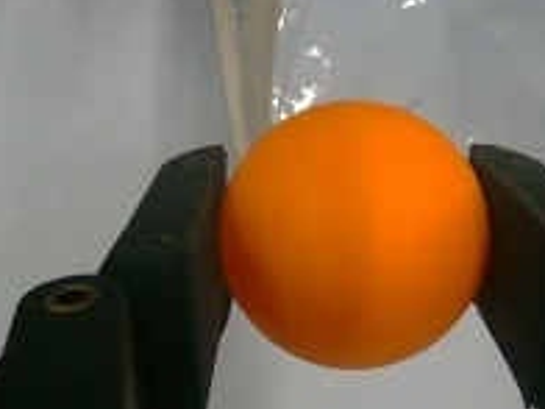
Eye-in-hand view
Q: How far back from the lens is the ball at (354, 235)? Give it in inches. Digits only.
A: 3.4
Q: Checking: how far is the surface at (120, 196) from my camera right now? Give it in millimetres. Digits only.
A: 294
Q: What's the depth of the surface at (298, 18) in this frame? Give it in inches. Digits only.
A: 12.6
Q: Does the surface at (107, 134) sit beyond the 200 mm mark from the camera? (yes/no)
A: Yes
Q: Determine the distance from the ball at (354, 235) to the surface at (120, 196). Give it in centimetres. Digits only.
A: 22.4
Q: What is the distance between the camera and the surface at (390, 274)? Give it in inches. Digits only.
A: 3.4
